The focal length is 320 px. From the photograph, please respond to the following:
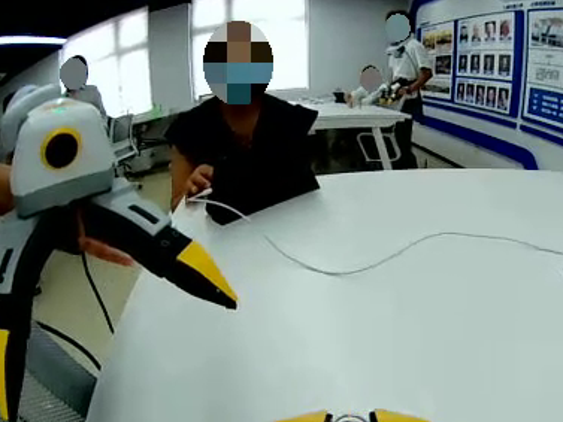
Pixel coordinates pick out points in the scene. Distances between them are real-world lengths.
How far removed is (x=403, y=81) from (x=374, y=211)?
2.22 metres

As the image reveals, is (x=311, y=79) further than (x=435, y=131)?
Yes

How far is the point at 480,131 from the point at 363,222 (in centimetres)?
313.3

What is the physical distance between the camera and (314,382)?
22.6cm

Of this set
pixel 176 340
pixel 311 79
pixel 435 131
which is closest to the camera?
pixel 176 340

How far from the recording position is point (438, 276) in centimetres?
33.1

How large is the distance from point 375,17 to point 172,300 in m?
4.97

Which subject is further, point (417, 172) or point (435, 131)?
point (435, 131)

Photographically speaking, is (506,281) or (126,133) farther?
(126,133)

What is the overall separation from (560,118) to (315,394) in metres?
2.66

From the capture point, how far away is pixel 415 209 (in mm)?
512

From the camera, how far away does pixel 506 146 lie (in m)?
2.38

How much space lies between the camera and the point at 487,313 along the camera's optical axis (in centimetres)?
25.9

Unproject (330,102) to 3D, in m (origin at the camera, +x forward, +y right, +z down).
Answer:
(3.246, 0.480, -1.191)

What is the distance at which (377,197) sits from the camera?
57.7cm

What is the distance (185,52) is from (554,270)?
4935 millimetres

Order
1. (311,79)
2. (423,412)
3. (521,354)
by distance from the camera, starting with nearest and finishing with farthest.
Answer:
1. (423,412)
2. (521,354)
3. (311,79)

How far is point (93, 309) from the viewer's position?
5.472ft

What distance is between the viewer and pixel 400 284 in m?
0.33

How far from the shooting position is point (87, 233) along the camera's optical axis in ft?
0.68

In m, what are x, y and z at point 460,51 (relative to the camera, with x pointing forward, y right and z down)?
(2.874, 1.891, -1.962)

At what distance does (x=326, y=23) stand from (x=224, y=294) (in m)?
4.84

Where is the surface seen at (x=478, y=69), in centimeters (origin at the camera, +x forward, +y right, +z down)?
(261.6, 193.5, -161.9)
